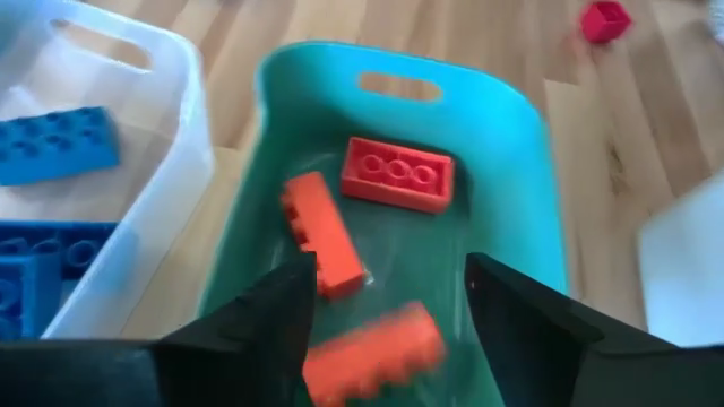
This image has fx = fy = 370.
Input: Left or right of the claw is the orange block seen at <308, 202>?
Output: left
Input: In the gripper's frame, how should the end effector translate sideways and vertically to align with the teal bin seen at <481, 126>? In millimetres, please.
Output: 56 mm right, then 27 mm up
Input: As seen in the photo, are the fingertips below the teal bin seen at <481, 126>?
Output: yes
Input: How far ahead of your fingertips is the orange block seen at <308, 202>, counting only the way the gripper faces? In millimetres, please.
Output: 88 mm
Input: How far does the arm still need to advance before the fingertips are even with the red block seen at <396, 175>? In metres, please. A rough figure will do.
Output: 0.12 m
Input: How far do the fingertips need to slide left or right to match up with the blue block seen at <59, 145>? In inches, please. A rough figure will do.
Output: 7 in left
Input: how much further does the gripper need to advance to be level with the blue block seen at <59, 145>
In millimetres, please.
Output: 103 mm
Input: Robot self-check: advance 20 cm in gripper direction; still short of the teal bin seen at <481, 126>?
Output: no
